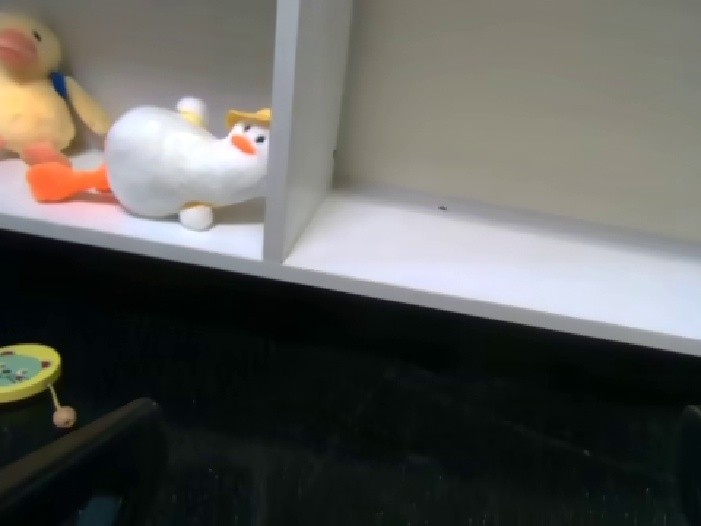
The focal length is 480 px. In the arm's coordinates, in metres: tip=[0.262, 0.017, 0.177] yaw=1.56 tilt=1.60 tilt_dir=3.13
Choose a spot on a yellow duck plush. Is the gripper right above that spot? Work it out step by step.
Yellow duck plush: at (27, 94)
Where the gripper would land: below the image
Gap right in the image ≈ -0.298 m
Gap up in the image ≈ 0.318 m
Image right, in the arm's axes = (cos(yaw), sin(yaw)) = (cos(1.56), sin(1.56)) = (0.011, 1.000)
Image up, in the arm's axes = (-sin(yaw), cos(yaw)) = (-1.000, 0.011)
Move = gap right × image right + gap up × image up = -0.298 × (0.011, 1.000) + 0.318 × (-1.000, 0.011) = (-0.321, -0.295) m
Target = tip + move = (0.262, 0.017) + (-0.321, -0.295) = (-0.059, -0.278) m
Length of the move = √((-0.321)² + (-0.295)²) = 0.436 m
Lined up (within 0.02 m)? 0.436 ≥ 0.02, so no
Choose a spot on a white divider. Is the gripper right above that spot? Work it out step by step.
White divider: at (313, 21)
Where the gripper would land: below the image
Gap right in the image ≈ -0.062 m
Gap up in the image ≈ 0.240 m
Image right, in the arm's axes = (cos(yaw), sin(yaw)) = (cos(1.56), sin(1.56)) = (0.011, 1.000)
Image up, in the arm's axes = (-sin(yaw), cos(yaw)) = (-1.000, 0.011)
Move = gap right × image right + gap up × image up = -0.062 × (0.011, 1.000) + 0.240 × (-1.000, 0.011) = (-0.241, -0.059) m
Target = tip + move = (0.262, 0.017) + (-0.241, -0.059) = (0.021, -0.042) m
Length of the move = √((-0.241)² + (-0.059)²) = 0.248 m
Lined up (within 0.02 m)? 0.248 ≥ 0.02, so no
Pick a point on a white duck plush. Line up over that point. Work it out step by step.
White duck plush: at (180, 173)
Where the gripper would land: below the image
Gap right in the image ≈ -0.141 m
Gap up in the image ≈ 0.230 m
Image right, in the arm's axes = (cos(yaw), sin(yaw)) = (cos(1.56), sin(1.56)) = (0.011, 1.000)
Image up, in the arm's axes = (-sin(yaw), cos(yaw)) = (-1.000, 0.011)
Move = gap right × image right + gap up × image up = -0.141 × (0.011, 1.000) + 0.230 × (-1.000, 0.011) = (-0.232, -0.138) m
Target = tip + move = (0.262, 0.017) + (-0.232, -0.138) = (0.030, -0.121) m
Length of the move = √((-0.232)² + (-0.138)²) = 0.270 m
Lined up before moving (within 0.02 m)? 0.270 ≥ 0.02, so no
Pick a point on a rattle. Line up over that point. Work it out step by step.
Rattle: at (13, 371)
Where the gripper would land: below the image
Gap right in the image ≈ -0.219 m
Gap up in the image ≈ 0.153 m
Image right, in the arm's axes = (cos(yaw), sin(yaw)) = (cos(1.56), sin(1.56)) = (0.011, 1.000)
Image up, in the arm's axes = (-sin(yaw), cos(yaw)) = (-1.000, 0.011)
Move = gap right × image right + gap up × image up = -0.219 × (0.011, 1.000) + 0.153 × (-1.000, 0.011) = (-0.155, -0.217) m
Target = tip + move = (0.262, 0.017) + (-0.155, -0.217) = (0.107, -0.200) m
Length of the move = √((-0.155)² + (-0.217)²) = 0.267 m
Lined up before moving (within 0.02 m)? 0.267 ≥ 0.02, so no
